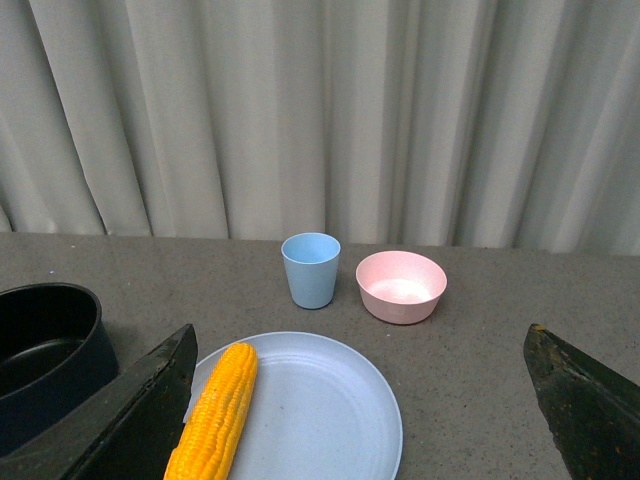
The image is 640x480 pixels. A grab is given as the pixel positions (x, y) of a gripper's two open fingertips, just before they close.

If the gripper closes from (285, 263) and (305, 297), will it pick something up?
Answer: Yes

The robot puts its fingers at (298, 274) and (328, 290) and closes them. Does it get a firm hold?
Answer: No

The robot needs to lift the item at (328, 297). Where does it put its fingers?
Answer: [[279, 280], [344, 277]]

